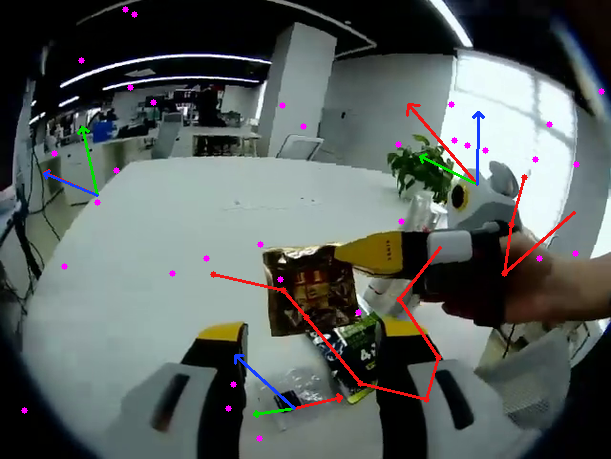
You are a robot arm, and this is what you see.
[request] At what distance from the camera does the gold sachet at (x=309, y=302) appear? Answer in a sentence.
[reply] The camera is 5.2 in from the gold sachet at (x=309, y=302).
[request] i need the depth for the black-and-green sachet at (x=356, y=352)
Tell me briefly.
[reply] 8.4 in or so.
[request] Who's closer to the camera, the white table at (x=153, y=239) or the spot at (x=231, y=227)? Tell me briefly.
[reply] the white table at (x=153, y=239)
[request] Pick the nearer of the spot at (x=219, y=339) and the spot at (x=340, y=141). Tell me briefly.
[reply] The spot at (x=219, y=339), by the look of it.
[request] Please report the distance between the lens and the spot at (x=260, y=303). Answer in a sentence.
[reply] The camera is 10.1 in from the spot at (x=260, y=303).
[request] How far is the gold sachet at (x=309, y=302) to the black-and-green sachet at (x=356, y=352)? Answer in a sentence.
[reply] My estimate is 5.6 in.
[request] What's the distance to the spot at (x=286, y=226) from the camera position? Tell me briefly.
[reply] 17.9 in.
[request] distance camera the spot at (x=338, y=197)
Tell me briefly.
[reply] About 28.4 in from the camera.
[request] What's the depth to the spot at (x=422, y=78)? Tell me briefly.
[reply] Around 73.0 in.
